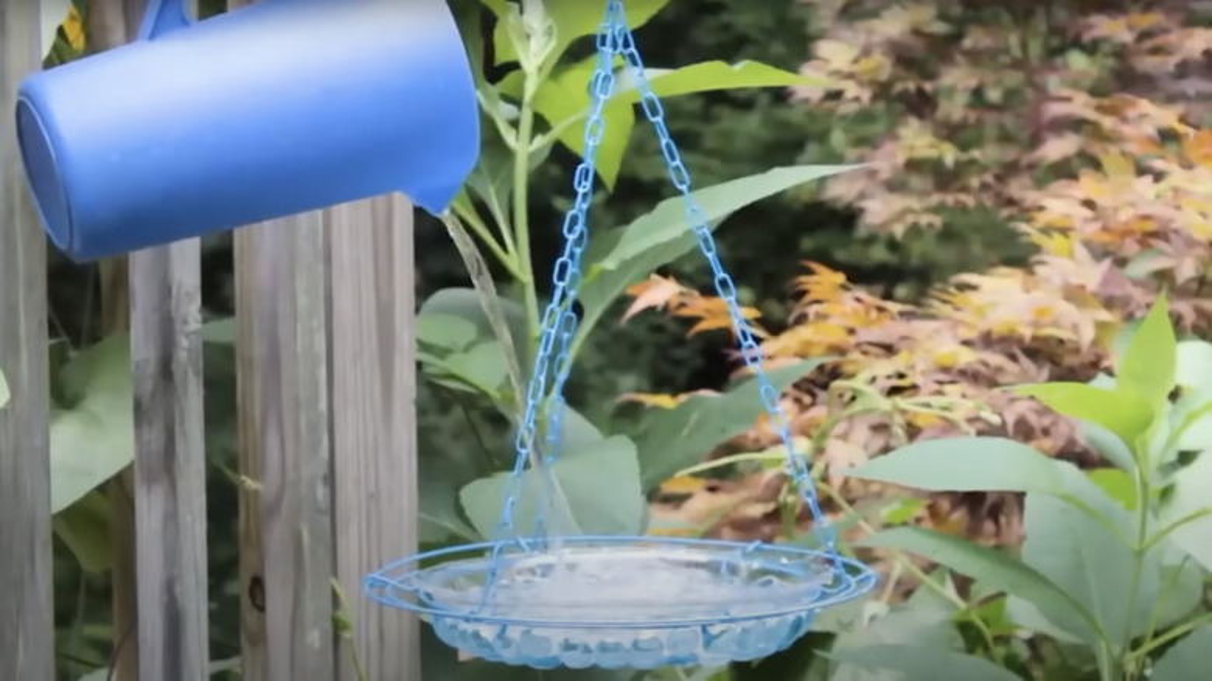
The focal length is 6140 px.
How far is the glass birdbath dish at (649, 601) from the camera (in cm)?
335.8
